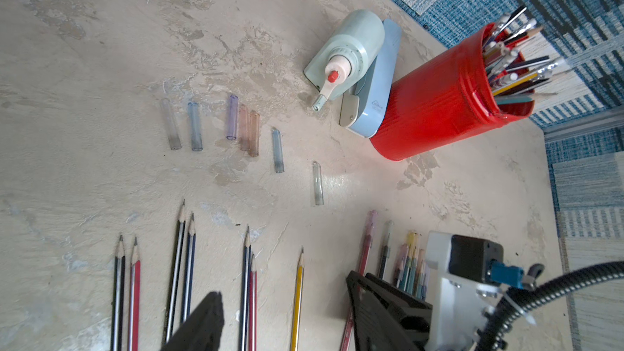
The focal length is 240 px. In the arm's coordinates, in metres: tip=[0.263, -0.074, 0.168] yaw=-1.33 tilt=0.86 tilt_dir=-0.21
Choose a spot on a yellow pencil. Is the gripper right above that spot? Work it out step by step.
Yellow pencil: pixel (300, 268)
Going straight down, the gripper lands at: (221, 270)
Error right in the picture ≈ 0.082 m
Error up in the picture ≈ -0.003 m
Picture right, in the arm's axes = (cos(yaw), sin(yaw)) = (cos(-1.33), sin(-1.33)) = (0.238, -0.971)
Picture up, in the arm's axes = (-sin(yaw), cos(yaw)) = (0.971, 0.238)
Move = error right × picture right + error up × picture up = 0.082 × (0.238, -0.971) + (-0.003) × (0.971, 0.238) = (0.017, -0.080) m
New position = tip + move = (0.263, -0.074) + (0.017, -0.080) = (0.280, -0.154) m
Distance to move = √(0.017² + (-0.080)²) = 0.082 m
Lined up (within 0.02 m)? 0.082 ≥ 0.02, so no
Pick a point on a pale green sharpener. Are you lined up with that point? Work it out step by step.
Pale green sharpener: pixel (356, 39)
Going straight down, the gripper lands at: (221, 270)
Error right in the picture ≈ 0.107 m
Error up in the picture ≈ 0.216 m
Picture right, in the arm's axes = (cos(yaw), sin(yaw)) = (cos(-1.33), sin(-1.33)) = (0.238, -0.971)
Picture up, in the arm's axes = (-sin(yaw), cos(yaw)) = (0.971, 0.238)
Move = error right × picture right + error up × picture up = 0.107 × (0.238, -0.971) + 0.216 × (0.971, 0.238) = (0.235, -0.052) m
New position = tip + move = (0.263, -0.074) + (0.235, -0.052) = (0.498, -0.126) m
Distance to move = √(0.235² + (-0.052)²) = 0.241 m
Lined up (within 0.02 m)? 0.241 ≥ 0.02, so no
